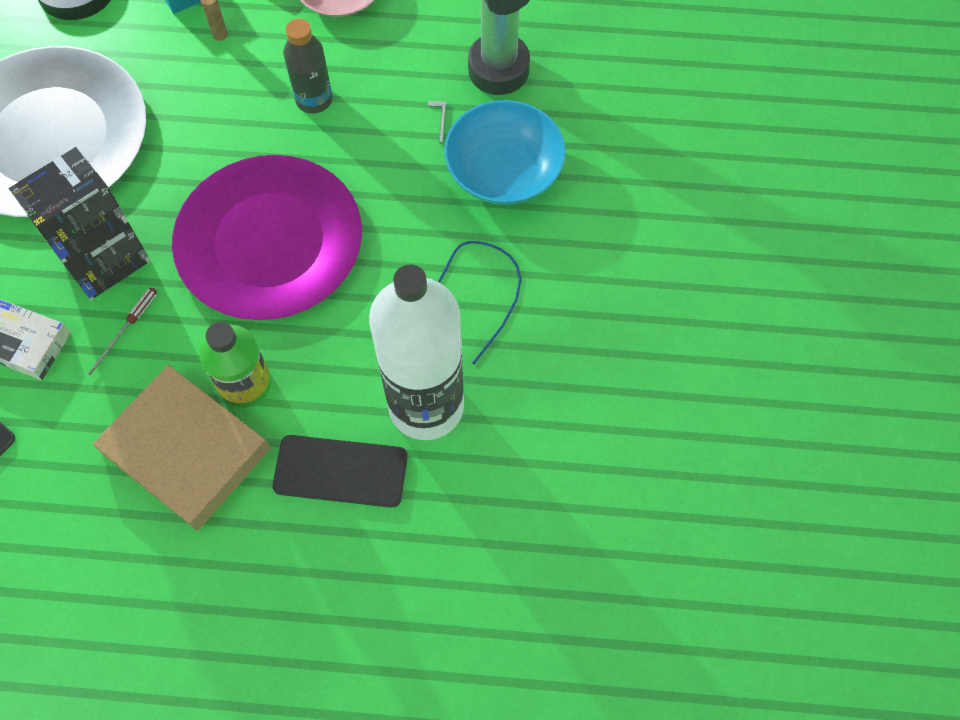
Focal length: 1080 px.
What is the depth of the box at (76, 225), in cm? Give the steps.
Real size ≈ 8.5 cm
Edge pixels: (50, 245), (114, 198)
Size in pixels = √((114 - 50)² + (245 - 198)²) = 79 px
Depth = focal length · real size / size in pixels = 1080 · 8.5 / 79 = 116.2 cm
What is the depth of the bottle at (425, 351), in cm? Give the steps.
Real size ≈ 8.4 cm
Edge pixels: (376, 353), (461, 350)
Size in pixels = √((461 - 376)² + (353 - 350)²) = 85 px
Depth = focal length · real size / size in pixels = 1080 · 8.4 / 85 = 106.7 cm
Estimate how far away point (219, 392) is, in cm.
123.9
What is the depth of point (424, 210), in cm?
136.2
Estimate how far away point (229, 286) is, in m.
1.310
